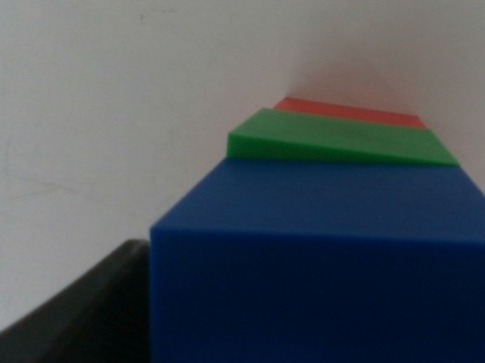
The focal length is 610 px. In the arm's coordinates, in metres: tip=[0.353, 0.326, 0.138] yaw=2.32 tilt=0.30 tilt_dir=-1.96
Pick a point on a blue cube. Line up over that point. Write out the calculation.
Blue cube: pixel (335, 272)
Where the gripper would land: (336, 285)
Offset right in the picture ≈ 0.001 m
Offset up in the picture ≈ 0.010 m
Picture right, in the arm's axes = (cos(yaw), sin(yaw)) = (cos(2.32), sin(2.32)) = (-0.681, 0.732)
Picture up, in the arm's axes = (-sin(yaw), cos(yaw)) = (-0.732, -0.681)
Move = offset right × picture right + offset up × picture up = 0.001 × (-0.681, 0.732) + 0.010 × (-0.732, -0.681) = (-0.008, -0.006) m
Target = tip + move = (0.353, 0.326) + (-0.008, -0.006) = (0.345, 0.320) m
Distance to move = √((-0.008)² + (-0.006)²) = 0.010 m
Lined up before the move (within 0.02 m)? 0.010 < 0.02, so yes
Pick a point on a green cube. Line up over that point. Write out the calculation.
Green cube: pixel (342, 140)
Where the gripper would land: (336, 285)
Offset right in the picture ≈ -0.002 m
Offset up in the picture ≈ 0.023 m
Picture right, in the arm's axes = (cos(yaw), sin(yaw)) = (cos(2.32), sin(2.32)) = (-0.681, 0.732)
Picture up, in the arm's axes = (-sin(yaw), cos(yaw)) = (-0.732, -0.681)
Move = offset right × picture right + offset up × picture up = -0.002 × (-0.681, 0.732) + 0.023 × (-0.732, -0.681) = (-0.015, -0.017) m
Target = tip + move = (0.353, 0.326) + (-0.015, -0.017) = (0.338, 0.309) m
Distance to move = √((-0.015)² + (-0.017)²) = 0.023 m
Lined up before the move (within 0.02 m)? 0.023 ≥ 0.02, so no
